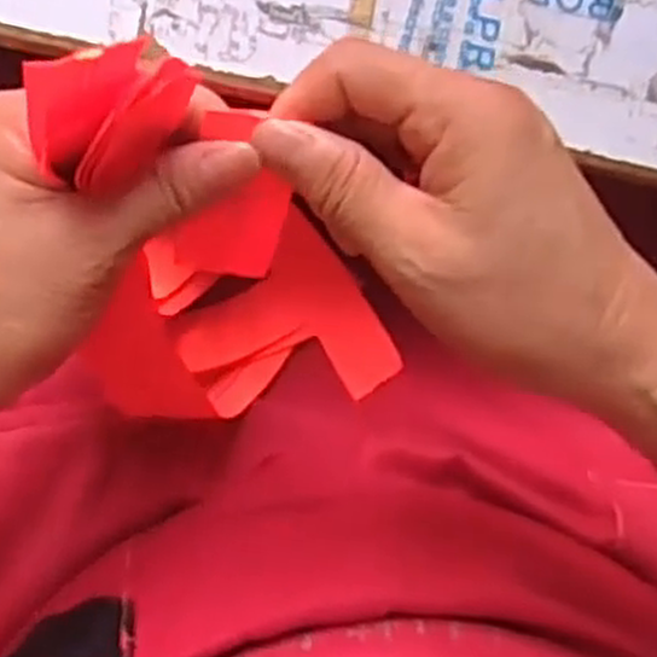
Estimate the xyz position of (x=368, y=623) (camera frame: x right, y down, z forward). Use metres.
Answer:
(0.012, 0.095, 0.335)

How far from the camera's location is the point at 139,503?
393 millimetres

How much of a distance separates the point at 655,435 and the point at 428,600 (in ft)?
0.37

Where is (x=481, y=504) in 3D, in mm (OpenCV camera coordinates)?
(60, 68, 407)

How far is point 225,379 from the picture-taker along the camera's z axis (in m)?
0.44

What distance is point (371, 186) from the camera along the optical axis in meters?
0.27

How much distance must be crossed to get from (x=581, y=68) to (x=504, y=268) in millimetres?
175

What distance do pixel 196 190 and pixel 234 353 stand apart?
18.7cm

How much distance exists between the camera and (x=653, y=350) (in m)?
0.27

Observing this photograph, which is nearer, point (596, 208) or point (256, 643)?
point (596, 208)

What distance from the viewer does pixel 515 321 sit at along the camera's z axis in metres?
0.26

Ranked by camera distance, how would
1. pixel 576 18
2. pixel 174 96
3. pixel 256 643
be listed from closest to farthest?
pixel 174 96 → pixel 256 643 → pixel 576 18

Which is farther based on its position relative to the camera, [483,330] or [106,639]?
[106,639]

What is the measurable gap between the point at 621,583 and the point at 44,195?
25.9 centimetres

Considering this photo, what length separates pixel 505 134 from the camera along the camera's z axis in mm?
254

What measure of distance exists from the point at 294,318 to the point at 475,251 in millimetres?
240

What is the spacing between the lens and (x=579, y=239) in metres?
0.26

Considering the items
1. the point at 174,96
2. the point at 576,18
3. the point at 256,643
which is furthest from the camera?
the point at 576,18

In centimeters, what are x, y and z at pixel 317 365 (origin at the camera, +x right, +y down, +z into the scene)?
(-0.7, 1.7, 49.0)

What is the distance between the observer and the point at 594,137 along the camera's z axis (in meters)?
0.40

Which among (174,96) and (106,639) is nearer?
(174,96)

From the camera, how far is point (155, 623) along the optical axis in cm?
34.0

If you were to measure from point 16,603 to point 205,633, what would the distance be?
0.10 m
